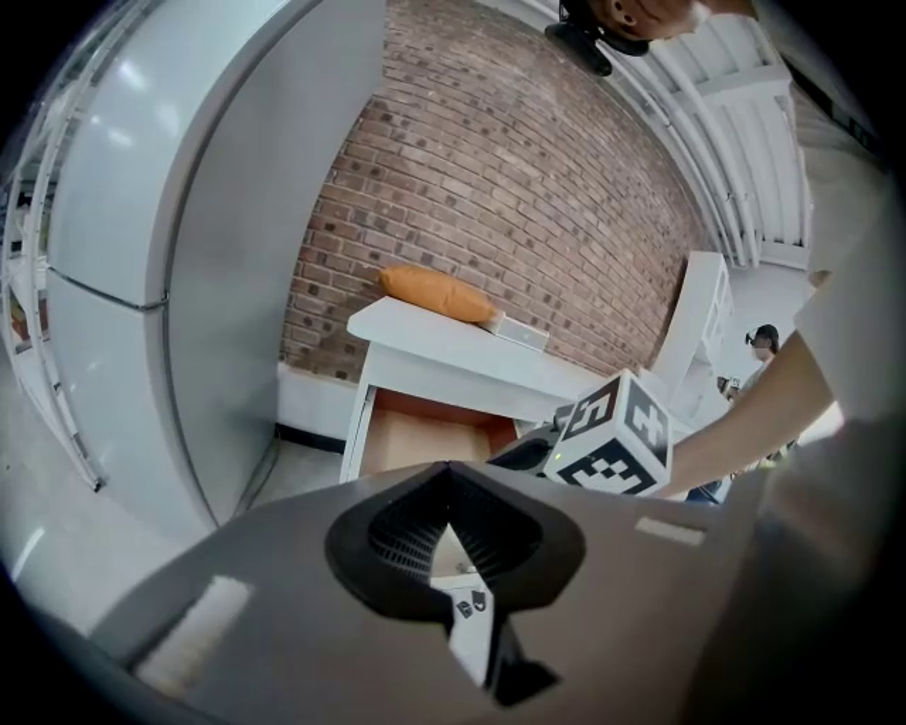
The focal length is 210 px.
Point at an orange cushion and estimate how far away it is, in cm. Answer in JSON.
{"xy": [432, 290], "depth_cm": 62.8}
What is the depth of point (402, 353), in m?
0.27
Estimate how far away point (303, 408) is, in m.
0.79
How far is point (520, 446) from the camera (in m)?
0.24
